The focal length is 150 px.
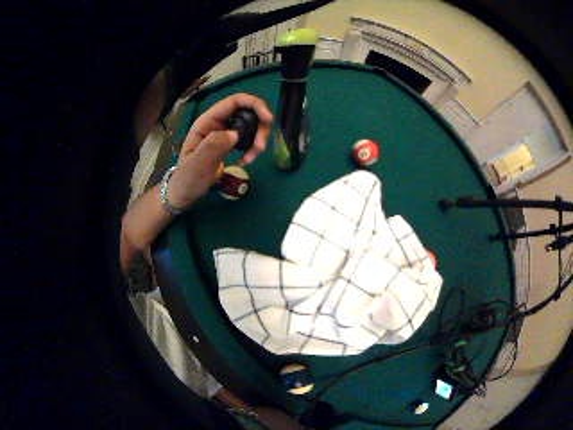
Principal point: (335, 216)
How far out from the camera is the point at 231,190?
20.7cm

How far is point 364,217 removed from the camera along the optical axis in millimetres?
261

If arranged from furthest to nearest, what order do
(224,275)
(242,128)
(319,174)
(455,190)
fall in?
(455,190) → (319,174) → (224,275) → (242,128)

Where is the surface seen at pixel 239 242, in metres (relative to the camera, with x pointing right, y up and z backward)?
(-0.169, -0.045, -0.218)

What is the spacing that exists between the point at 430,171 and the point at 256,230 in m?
0.493

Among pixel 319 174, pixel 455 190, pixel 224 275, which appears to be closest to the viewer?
pixel 224 275

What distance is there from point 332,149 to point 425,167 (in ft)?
0.971

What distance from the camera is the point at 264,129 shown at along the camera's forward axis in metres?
0.150

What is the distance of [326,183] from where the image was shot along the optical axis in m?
0.283

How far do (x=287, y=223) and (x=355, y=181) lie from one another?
0.489 ft

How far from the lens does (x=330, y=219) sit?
247mm

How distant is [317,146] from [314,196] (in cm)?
13.5

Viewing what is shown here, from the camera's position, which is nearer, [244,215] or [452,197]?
[244,215]

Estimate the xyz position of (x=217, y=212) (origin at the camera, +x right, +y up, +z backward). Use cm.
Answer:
(-23.3, 0.9, -22.7)

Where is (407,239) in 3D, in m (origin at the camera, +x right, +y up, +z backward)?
(0.139, -0.043, -0.262)

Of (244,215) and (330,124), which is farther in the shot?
(330,124)

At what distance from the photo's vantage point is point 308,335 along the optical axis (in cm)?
16.5

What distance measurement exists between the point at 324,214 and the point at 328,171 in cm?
9.9

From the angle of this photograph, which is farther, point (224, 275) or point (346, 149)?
point (346, 149)

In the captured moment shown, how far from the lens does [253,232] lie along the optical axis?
0.750 feet

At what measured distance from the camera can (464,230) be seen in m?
0.344

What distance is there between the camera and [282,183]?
26.6 centimetres

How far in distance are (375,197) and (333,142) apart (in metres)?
0.167
